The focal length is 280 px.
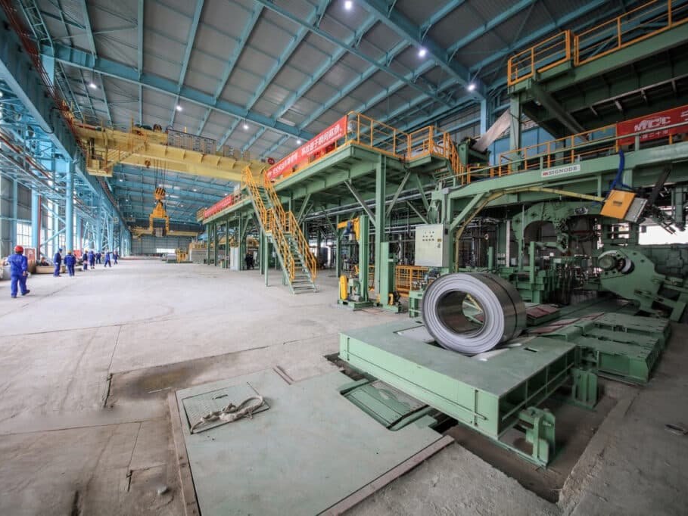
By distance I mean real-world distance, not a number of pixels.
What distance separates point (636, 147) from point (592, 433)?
626 centimetres

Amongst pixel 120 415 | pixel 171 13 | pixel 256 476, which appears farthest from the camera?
pixel 171 13

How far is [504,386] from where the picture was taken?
221cm

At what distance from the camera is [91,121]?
63.4 feet

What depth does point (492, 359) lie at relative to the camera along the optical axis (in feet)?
9.13

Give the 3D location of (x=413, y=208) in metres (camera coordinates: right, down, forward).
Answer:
(3.06, -2.18, 12.51)

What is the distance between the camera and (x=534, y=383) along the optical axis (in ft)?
8.71

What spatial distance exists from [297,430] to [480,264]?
1863cm

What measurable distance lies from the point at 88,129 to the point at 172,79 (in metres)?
4.90

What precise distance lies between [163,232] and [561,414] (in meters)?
57.4

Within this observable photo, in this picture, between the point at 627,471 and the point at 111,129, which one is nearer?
the point at 627,471

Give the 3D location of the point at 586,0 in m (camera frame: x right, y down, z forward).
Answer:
(8.83, -9.41, 10.48)

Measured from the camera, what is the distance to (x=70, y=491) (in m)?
1.73

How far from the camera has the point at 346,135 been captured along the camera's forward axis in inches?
312

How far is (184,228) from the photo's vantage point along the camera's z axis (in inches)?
2083

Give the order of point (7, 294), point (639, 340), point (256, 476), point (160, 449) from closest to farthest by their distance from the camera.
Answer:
point (256, 476), point (160, 449), point (639, 340), point (7, 294)

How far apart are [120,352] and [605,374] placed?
6900 millimetres

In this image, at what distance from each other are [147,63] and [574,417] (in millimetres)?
19753

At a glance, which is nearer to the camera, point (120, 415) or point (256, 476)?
point (256, 476)

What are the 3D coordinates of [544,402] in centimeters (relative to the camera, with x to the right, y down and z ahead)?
(220, 160, 314)

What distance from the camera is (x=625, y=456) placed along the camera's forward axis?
7.23 ft

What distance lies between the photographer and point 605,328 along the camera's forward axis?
15.9 feet

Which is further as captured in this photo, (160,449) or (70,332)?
(70,332)
